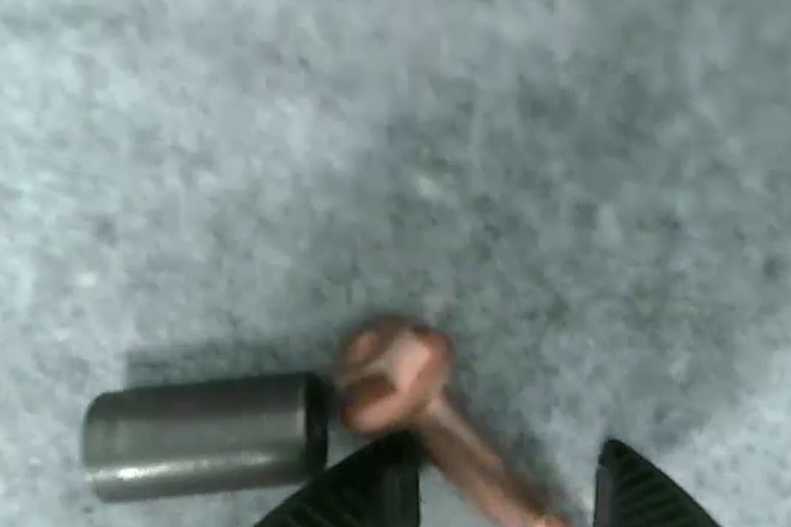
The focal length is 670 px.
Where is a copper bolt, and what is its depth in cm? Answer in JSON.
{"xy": [428, 410], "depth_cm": 11.4}
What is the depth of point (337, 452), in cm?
12.5
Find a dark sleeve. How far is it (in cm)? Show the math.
Location: (205, 435)
Edge pixels: (80, 449), (328, 425)
Span in pixels = sqrt((328 - 80)^2 + (449 - 425)^2) = 249 px
True span ≈ 4.0 cm
Depth = focal length * true span / span in pixels = 670 * 4.0 / 249 = 10.8 cm
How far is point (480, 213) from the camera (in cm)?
10.3
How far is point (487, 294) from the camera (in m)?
0.108
